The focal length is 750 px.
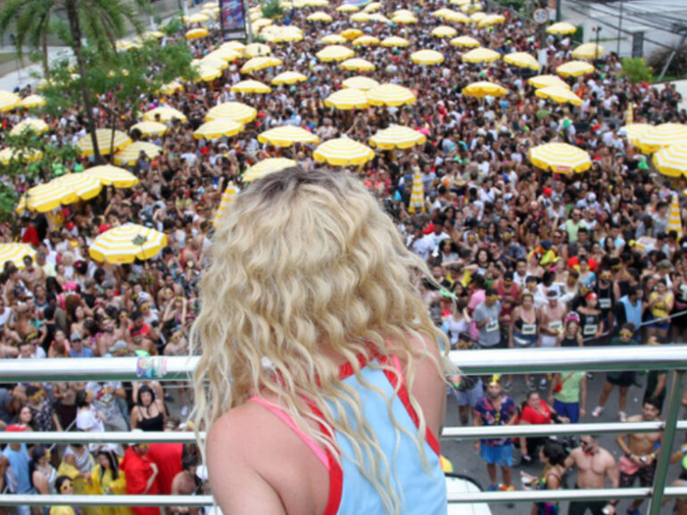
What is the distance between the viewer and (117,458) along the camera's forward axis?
6.21 meters

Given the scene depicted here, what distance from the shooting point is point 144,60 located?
19.6 metres

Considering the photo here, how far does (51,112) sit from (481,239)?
40.3 feet

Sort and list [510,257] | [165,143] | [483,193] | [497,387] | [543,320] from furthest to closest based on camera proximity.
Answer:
[165,143] > [483,193] > [510,257] > [543,320] > [497,387]

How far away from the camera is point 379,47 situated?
104ft

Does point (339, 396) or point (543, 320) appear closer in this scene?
point (339, 396)

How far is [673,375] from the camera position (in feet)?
5.80

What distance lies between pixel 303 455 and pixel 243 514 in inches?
5.1

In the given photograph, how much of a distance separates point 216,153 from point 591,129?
29.5ft

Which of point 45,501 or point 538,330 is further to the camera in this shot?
point 538,330

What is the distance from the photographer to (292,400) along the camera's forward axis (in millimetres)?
1229

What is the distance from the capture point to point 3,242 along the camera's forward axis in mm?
12563

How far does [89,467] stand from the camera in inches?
244

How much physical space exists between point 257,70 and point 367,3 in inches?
721

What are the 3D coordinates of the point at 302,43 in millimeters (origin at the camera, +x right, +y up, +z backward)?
(-1813, 9486, -33302)

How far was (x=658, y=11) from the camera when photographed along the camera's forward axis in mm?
35417

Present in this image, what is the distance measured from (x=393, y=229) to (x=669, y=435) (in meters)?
0.94

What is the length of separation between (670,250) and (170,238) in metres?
7.38

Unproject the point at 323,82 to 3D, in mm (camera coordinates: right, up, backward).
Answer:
(-645, 5748, -24695)

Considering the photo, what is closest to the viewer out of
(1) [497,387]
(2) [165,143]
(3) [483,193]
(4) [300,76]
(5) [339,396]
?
(5) [339,396]

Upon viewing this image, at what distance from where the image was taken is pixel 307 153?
17372 mm

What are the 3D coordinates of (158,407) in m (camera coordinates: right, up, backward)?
(-1.68, -1.36, -6.78)

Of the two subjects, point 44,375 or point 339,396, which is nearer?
point 339,396
